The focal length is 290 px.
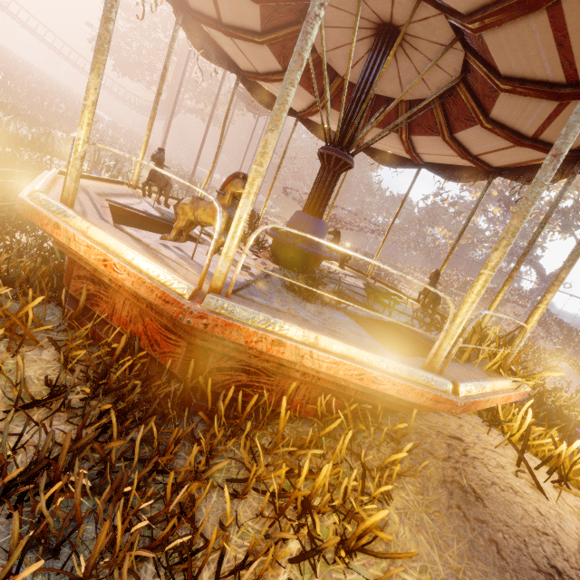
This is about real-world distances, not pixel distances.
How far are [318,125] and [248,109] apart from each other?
18.4 m

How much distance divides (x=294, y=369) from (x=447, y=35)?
16.4 feet

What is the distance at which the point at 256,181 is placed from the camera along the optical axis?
1.95 meters

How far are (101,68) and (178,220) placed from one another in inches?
55.0

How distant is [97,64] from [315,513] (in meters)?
3.84

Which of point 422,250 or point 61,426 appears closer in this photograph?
point 61,426

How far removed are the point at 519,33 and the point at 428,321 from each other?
4344 mm

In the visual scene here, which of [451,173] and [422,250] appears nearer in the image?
[451,173]

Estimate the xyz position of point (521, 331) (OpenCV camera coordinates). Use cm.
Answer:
(283, 50, 355)

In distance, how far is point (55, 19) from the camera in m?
72.4

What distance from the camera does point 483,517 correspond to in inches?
78.7

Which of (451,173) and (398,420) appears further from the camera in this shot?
(451,173)

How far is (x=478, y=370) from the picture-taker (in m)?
3.33

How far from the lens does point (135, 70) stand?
29.5 metres

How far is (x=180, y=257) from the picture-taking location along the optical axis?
119 inches

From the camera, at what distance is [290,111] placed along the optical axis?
8289mm

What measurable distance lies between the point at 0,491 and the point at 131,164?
25.5m

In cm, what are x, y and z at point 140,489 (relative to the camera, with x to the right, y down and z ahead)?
(-95, 127, 184)

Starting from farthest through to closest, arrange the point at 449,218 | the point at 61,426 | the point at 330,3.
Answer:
1. the point at 449,218
2. the point at 330,3
3. the point at 61,426

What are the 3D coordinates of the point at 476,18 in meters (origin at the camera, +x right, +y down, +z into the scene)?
(1.94, -2.83, 3.02)

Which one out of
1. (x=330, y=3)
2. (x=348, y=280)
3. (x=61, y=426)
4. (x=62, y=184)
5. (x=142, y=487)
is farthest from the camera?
(x=348, y=280)

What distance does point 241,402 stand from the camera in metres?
2.64

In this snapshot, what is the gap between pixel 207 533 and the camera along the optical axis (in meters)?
1.73
